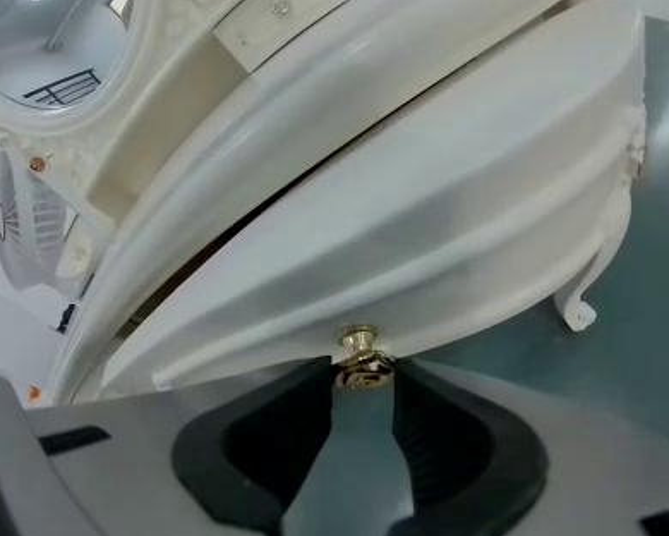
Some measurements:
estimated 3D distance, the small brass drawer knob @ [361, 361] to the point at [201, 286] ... 7.9 centimetres.
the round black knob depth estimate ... Round black knob not found.
